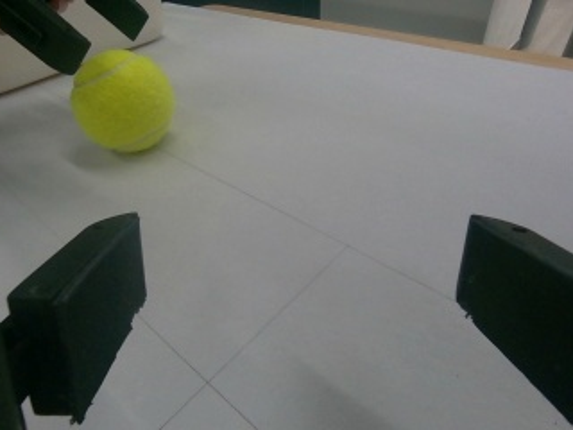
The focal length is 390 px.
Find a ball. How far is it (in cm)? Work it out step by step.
Pixel: (120, 94)
Opposite edges: (70, 101), (172, 101)
Apparent size = 172 - 70 = 102 px
True size: about 6.3 cm
Depth = focal length * true size / apparent size = 390 * 6.3 / 102 = 24.1 cm
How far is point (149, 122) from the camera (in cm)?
25.0
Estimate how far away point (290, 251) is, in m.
0.194
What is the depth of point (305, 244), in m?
0.198
